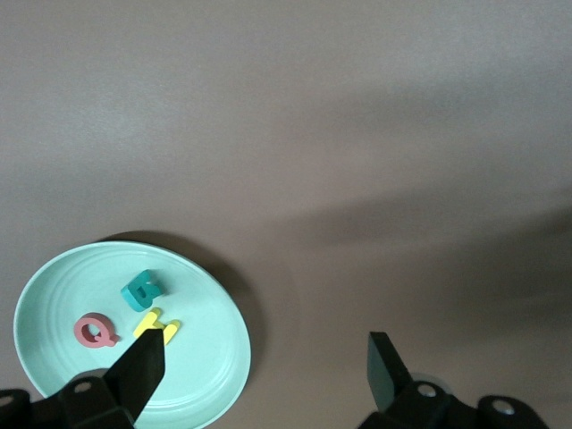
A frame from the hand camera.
1. how much to nudge the hand left or right for the teal letter at pixel (141, 288)
A rough figure will do. Don't use digits.
four inches to the left
2. Is the gripper going to be short of the teal letter at pixel (141, 288) even after moving 3 inches in the direction it points? Answer yes or no.
yes
